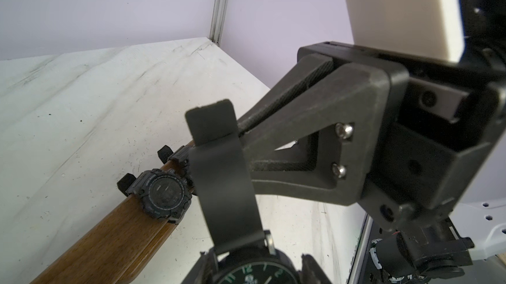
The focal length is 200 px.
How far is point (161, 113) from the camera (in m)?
0.419
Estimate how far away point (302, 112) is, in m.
0.081
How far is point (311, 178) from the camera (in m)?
0.108
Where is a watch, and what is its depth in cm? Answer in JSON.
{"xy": [159, 188], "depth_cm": 22.1}
